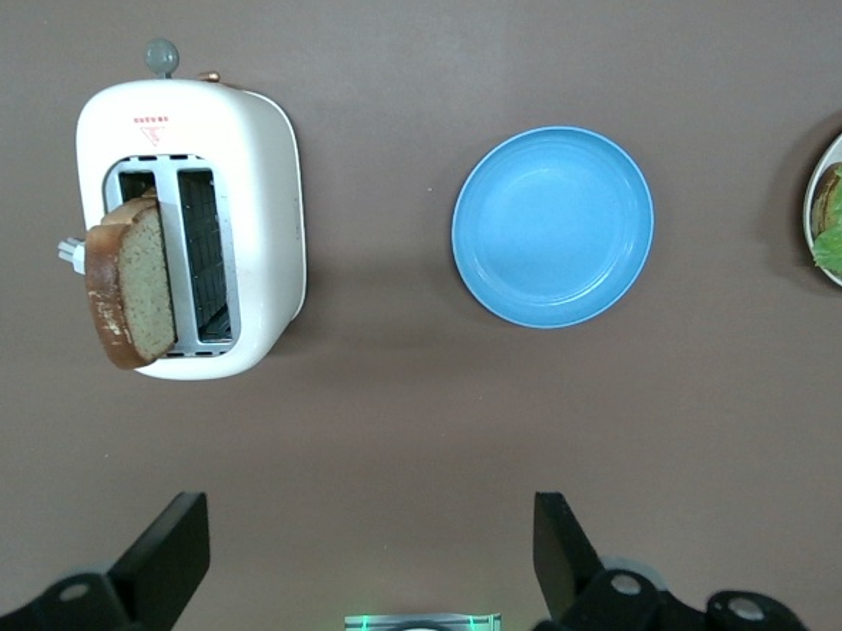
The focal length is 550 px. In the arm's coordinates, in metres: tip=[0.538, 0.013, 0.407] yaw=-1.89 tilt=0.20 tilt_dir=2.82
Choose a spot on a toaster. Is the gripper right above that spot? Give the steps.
Toaster: pixel (208, 143)
Where the gripper would land: (397, 240)
Offset right in the image ≈ -0.125 m
Offset up in the image ≈ 0.102 m
Image right, in the arm's axes = (cos(yaw), sin(yaw)) = (cos(-1.89), sin(-1.89)) = (-0.314, -0.949)
Image up, in the arm's axes = (-sin(yaw), cos(yaw)) = (0.949, -0.314)
Move = offset right · image right + offset up · image up = -0.125 · (-0.314, -0.949) + 0.102 · (0.949, -0.314) = (0.136, 0.087) m
Target = tip + move = (0.538, 0.013) + (0.136, 0.087) = (0.674, 0.100) m
Distance to move = √(0.136² + 0.087²) = 0.161 m
Lined up (within 0.02 m)? 0.161 ≥ 0.02, so no
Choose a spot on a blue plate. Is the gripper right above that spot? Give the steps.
Blue plate: pixel (553, 214)
Where the gripper would land: (397, 240)
Offset right in the image ≈ 0.157 m
Offset up in the image ≈ 0.025 m
Image right, in the arm's axes = (cos(yaw), sin(yaw)) = (cos(-1.89), sin(-1.89)) = (-0.314, -0.949)
Image up, in the arm's axes = (-sin(yaw), cos(yaw)) = (0.949, -0.314)
Move = offset right · image right + offset up · image up = 0.157 · (-0.314, -0.949) + 0.025 · (0.949, -0.314) = (-0.026, -0.157) m
Target = tip + move = (0.538, 0.013) + (-0.026, -0.157) = (0.512, -0.144) m
Distance to move = √((-0.026)² + (-0.157)²) = 0.159 m
Lined up (within 0.02 m)? 0.159 ≥ 0.02, so no
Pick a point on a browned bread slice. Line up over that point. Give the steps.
Browned bread slice: pixel (126, 254)
Where the gripper would land: (397, 240)
Offset right in the image ≈ -0.166 m
Offset up in the image ≈ 0.037 m, ignoring height (the point only appears below the landing spot because of the viewpoint)
Image right, in the arm's axes = (cos(yaw), sin(yaw)) = (cos(-1.89), sin(-1.89)) = (-0.314, -0.949)
Image up, in the arm's axes = (-sin(yaw), cos(yaw)) = (0.949, -0.314)
Move = offset right · image right + offset up · image up = -0.166 · (-0.314, -0.949) + 0.037 · (0.949, -0.314) = (0.087, 0.146) m
Target = tip + move = (0.538, 0.013) + (0.087, 0.146) = (0.625, 0.159) m
Distance to move = √(0.087² + 0.146²) = 0.170 m
Lined up already (within 0.02 m)? 0.170 ≥ 0.02, so no
